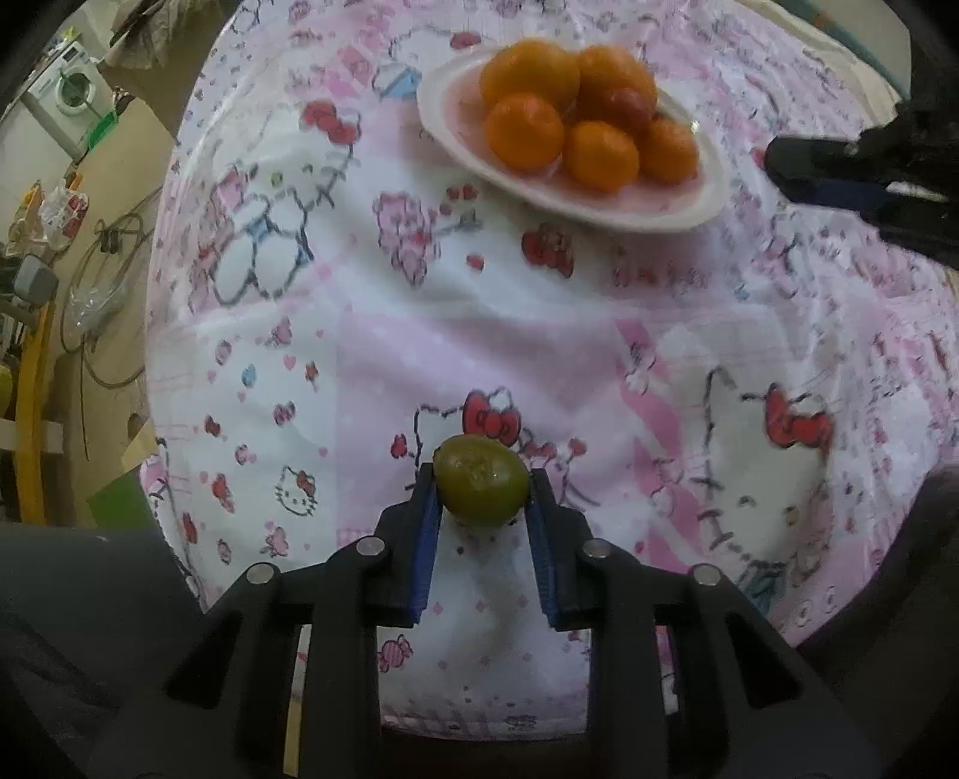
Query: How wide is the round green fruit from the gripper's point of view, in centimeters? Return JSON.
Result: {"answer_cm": 2.9}
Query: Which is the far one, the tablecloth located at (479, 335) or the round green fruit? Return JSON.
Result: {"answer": "tablecloth"}
